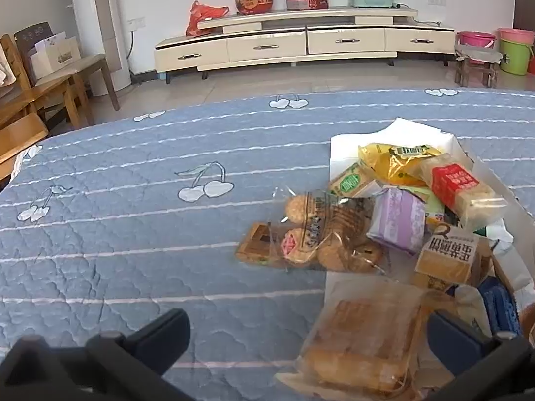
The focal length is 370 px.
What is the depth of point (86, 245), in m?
0.326
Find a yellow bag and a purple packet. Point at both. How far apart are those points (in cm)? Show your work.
Yellow bag: at (393, 162), depth ≈ 33.9 cm
Purple packet: at (398, 218), depth ≈ 25.9 cm
Difference in the image plane ≈ 5.8 cm
Depth difference = 33.9 - 25.9 = 8.0 cm
Straight-line distance = √(difference in the image plane² + depth difference²) = √(5.8² + 8.0²) = 9.9 cm
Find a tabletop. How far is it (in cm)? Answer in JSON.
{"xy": [114, 226], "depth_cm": 34.7}
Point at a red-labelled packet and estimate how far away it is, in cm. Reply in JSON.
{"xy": [457, 187], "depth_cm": 28.0}
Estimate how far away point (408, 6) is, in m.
2.178
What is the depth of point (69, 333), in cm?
24.4
